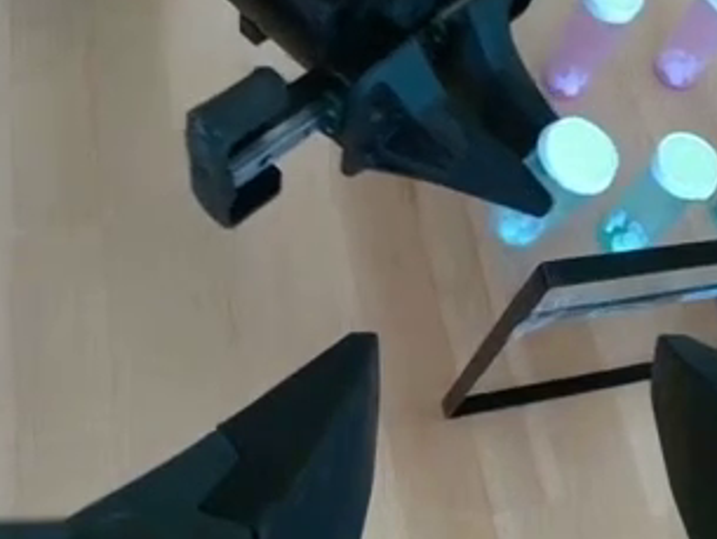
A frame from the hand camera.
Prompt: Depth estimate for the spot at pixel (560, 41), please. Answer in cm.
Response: It's about 34.7 centimetres away.

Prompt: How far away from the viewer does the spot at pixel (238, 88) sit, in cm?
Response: 24.4 centimetres or so.

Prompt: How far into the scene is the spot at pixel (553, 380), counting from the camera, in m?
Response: Looks like 0.457 metres.

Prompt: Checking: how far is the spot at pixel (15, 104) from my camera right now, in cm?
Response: 49.3 centimetres, roughly.

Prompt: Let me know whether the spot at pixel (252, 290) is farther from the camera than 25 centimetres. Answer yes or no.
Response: yes

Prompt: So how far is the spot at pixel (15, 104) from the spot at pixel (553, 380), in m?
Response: I get 0.374 metres.

